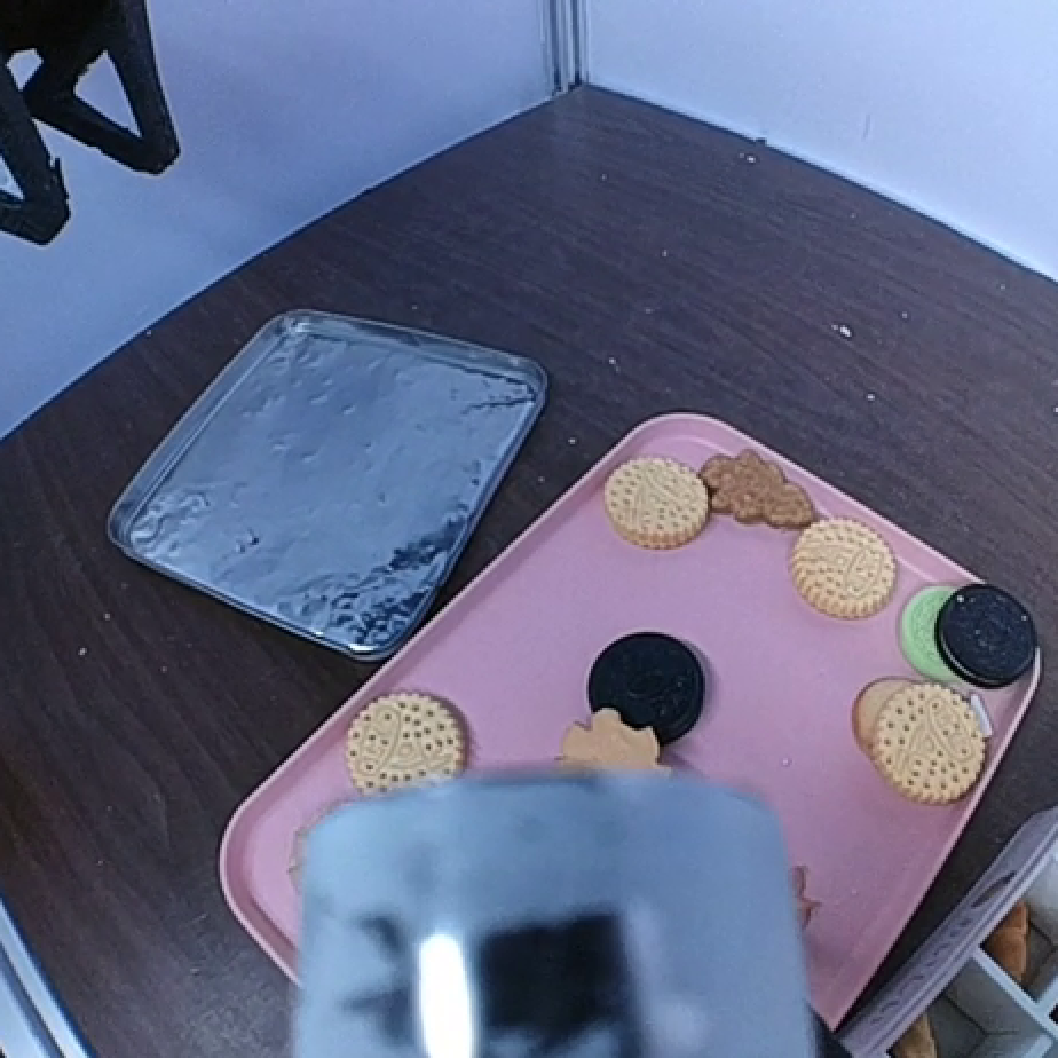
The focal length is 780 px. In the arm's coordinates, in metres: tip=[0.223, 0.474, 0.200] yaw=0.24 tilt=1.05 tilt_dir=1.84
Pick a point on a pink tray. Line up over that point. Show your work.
Pink tray: pixel (511, 651)
Going straight down, the gripper lands at: (606, 1008)
Gap right in the picture ~ -0.035 m
Gap up in the picture ~ 0.143 m
Picture right, in the arm's axes = (cos(yaw), sin(yaw)) = (cos(0.24), sin(0.24)) = (0.971, 0.238)
Picture up, in the arm's axes = (-sin(yaw), cos(yaw)) = (-0.238, 0.971)
Move = gap right * picture right + gap up * picture up = -0.035 * (0.971, 0.238) + 0.143 * (-0.238, 0.971) = (-0.068, 0.131) m
Goal = tip + move = (0.223, 0.474) + (-0.068, 0.131) = (0.155, 0.605) m
Distance to move = sqrt((-0.068)**2 + 0.131**2) = 0.148 m
Lined up already (within 0.02 m)? 0.148 >= 0.02, so no
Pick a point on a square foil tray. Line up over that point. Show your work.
Square foil tray: pixel (317, 493)
Going straight down, the gripper lands at: (606, 1008)
Gap right in the picture ~ -0.136 m
Gap up in the picture ~ 0.232 m
Picture right, in the arm's axes = (cos(yaw), sin(yaw)) = (cos(0.24), sin(0.24)) = (0.971, 0.238)
Picture up, in the arm's axes = (-sin(yaw), cos(yaw)) = (-0.238, 0.971)
Move = gap right * picture right + gap up * picture up = -0.136 * (0.971, 0.238) + 0.232 * (-0.238, 0.971) = (-0.187, 0.193) m
Goal = tip + move = (0.223, 0.474) + (-0.187, 0.193) = (0.036, 0.667) m
Distance to move = sqrt((-0.187)**2 + 0.193**2) = 0.269 m
Lined up already (within 0.02 m)? 0.269 >= 0.02, so no
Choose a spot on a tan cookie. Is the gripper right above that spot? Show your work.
Tan cookie: pixel (841, 566)
Going straight down, the gripper lands at: (606, 1008)
Gap right in the picture ~ 0.107 m
Gap up in the picture ~ 0.172 m
Picture right, in the arm's axes = (cos(yaw), sin(yaw)) = (cos(0.24), sin(0.24)) = (0.971, 0.238)
Picture up, in the arm's axes = (-sin(yaw), cos(yaw)) = (-0.238, 0.971)
Move = gap right * picture right + gap up * picture up = 0.107 * (0.971, 0.238) + 0.172 * (-0.238, 0.971) = (0.063, 0.192) m
Goal = tip + move = (0.223, 0.474) + (0.063, 0.192) = (0.286, 0.666) m
Distance to move = sqrt(0.063**2 + 0.192**2) = 0.202 m
Lined up (within 0.02 m)? 0.202 >= 0.02, so no
